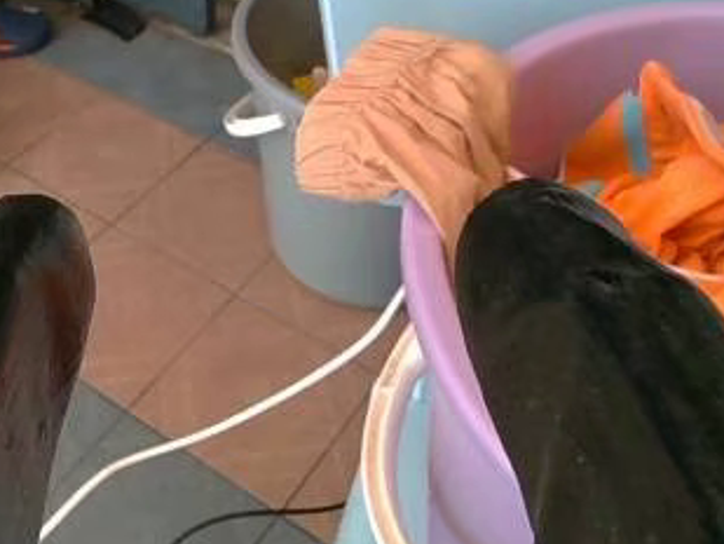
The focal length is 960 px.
Question: Which one is closer to the lens, pixel (172, 188) or pixel (418, 308), in this image?
Answer: I'd say pixel (418, 308).

Question: From where the camera sits, does pixel (130, 493) lie nearer than pixel (57, 336)?
Answer: No.

Question: Of pixel (584, 45) and pixel (516, 303), which lies nearer to the camera?
Answer: That would be pixel (516, 303).

Question: From where this photo was taken, how far away is pixel (165, 395)? Roughly is fine.
Answer: It's 1.00 m away.

Question: Find the real distance, not the image one, between pixel (172, 188) and pixel (165, 395). Roughly is fine.
Answer: approx 0.29 m

